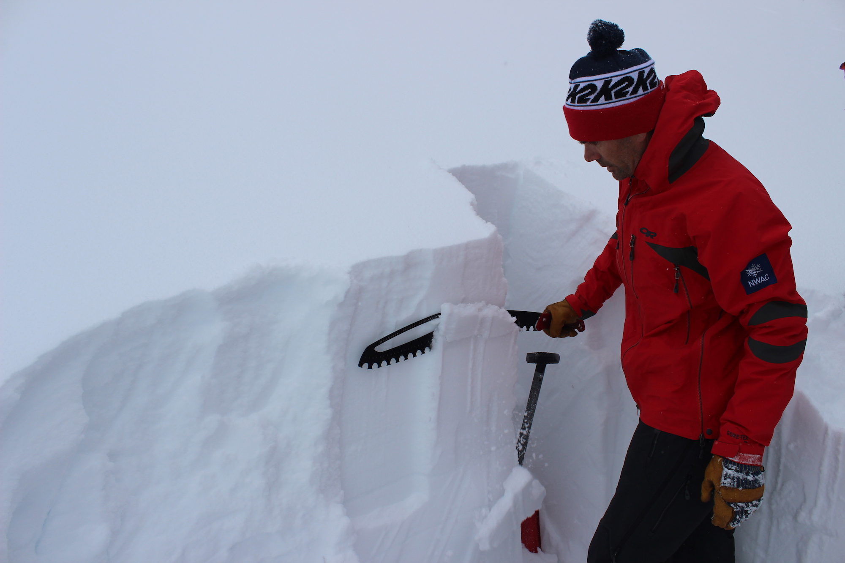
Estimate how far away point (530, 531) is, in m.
2.080
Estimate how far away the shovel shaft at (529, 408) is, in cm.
191.3
